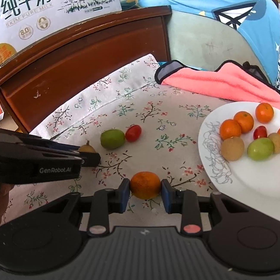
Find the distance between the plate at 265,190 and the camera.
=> 5.3 inches
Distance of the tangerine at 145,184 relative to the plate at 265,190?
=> 5.4 inches
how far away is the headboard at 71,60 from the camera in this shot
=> 11.2 inches
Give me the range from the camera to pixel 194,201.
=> 3.1 inches
